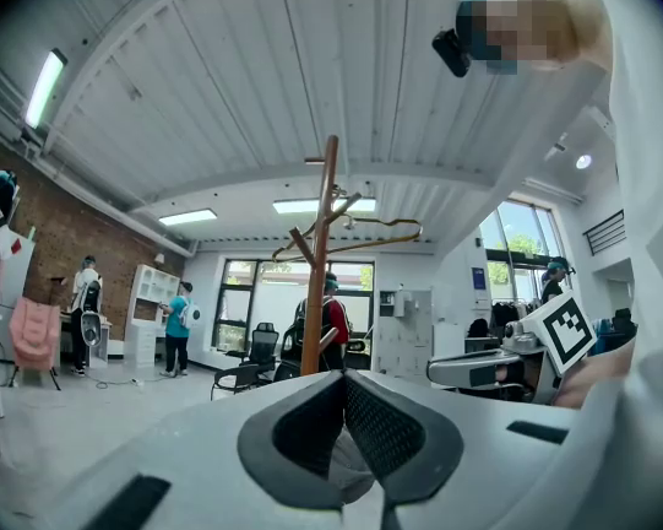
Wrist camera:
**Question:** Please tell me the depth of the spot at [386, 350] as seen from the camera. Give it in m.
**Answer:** 2.67 m

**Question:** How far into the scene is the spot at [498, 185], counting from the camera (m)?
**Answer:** 1.56 m

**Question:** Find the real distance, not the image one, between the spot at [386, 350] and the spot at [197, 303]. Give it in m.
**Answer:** 4.16 m

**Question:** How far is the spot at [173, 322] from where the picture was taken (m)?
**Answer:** 2.48 m

